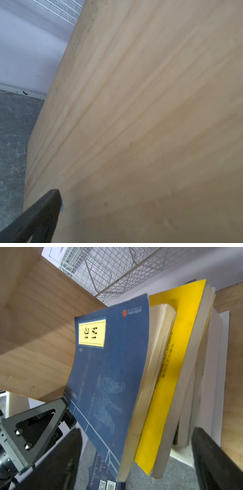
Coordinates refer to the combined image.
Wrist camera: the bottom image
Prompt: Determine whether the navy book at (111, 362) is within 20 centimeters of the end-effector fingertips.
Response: yes

